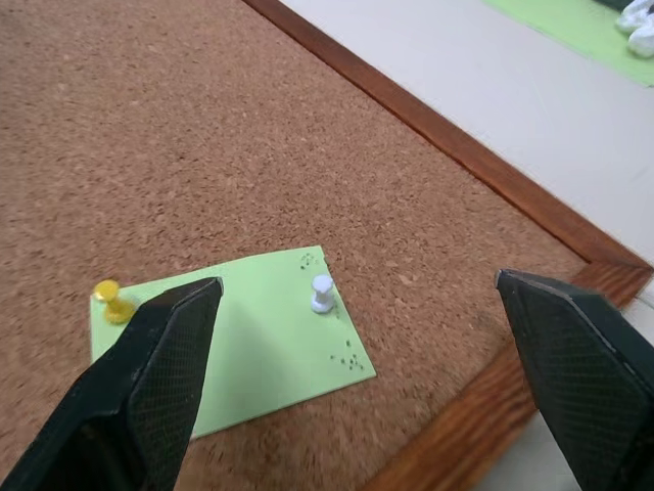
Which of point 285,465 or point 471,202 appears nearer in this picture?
point 285,465

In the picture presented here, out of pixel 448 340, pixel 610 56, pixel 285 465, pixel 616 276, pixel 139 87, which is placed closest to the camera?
pixel 285 465

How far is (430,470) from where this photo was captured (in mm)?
103

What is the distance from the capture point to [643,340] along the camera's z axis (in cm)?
6.5

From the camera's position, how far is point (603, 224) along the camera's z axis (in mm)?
176

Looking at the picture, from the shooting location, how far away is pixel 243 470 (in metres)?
0.10

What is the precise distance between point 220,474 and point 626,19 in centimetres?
37.3

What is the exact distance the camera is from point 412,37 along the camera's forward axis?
25.5cm

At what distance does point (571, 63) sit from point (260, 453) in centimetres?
29.4

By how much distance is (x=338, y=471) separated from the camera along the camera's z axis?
103mm

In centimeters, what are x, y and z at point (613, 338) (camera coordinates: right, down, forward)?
(4.8, 1.5, 6.5)

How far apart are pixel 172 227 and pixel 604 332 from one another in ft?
0.42

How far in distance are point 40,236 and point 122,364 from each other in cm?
9.9

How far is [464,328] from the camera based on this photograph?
13.0 centimetres

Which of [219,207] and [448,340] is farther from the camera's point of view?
[219,207]

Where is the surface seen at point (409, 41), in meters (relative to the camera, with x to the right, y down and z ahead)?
(0.055, -0.129, 0.251)

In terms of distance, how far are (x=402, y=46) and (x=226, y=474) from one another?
0.800ft

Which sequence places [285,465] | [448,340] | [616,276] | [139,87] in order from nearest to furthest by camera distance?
[285,465], [448,340], [616,276], [139,87]

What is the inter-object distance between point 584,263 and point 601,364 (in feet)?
0.34

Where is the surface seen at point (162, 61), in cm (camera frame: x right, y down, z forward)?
(-8.0, -9.3, 20.1)

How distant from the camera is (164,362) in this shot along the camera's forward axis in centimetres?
6.8

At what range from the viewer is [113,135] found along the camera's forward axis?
167 millimetres

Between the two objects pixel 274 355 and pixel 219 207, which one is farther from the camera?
pixel 219 207
